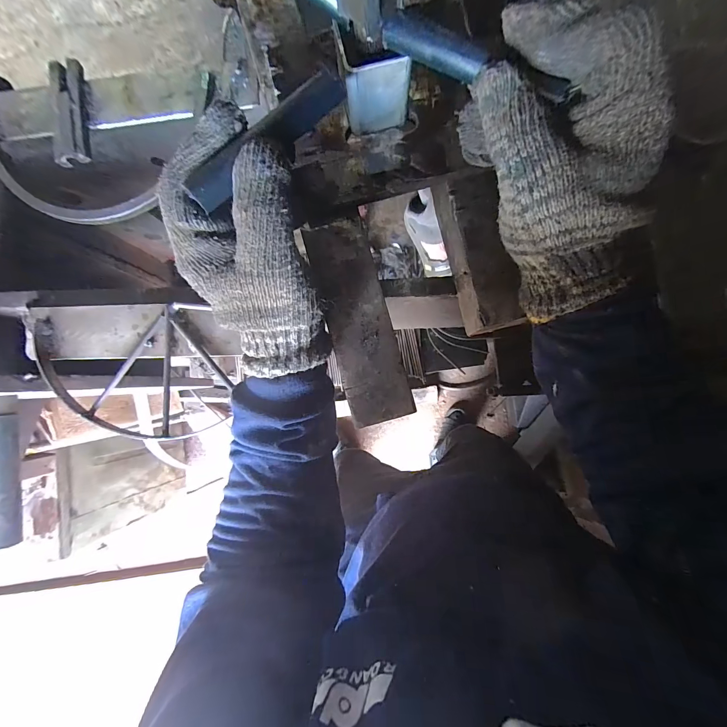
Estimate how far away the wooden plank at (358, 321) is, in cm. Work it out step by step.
Edge pixels: (329, 223), (387, 421)
Actual size ≈ 16.0 cm
Apparent size = √((387 − 329)² + (421 − 223)²) = 206 px
Focal length ≈ 340 px
Distance = focal length × actual size ÷ apparent size = 340 × 16.0 ÷ 206 = 26.4 cm
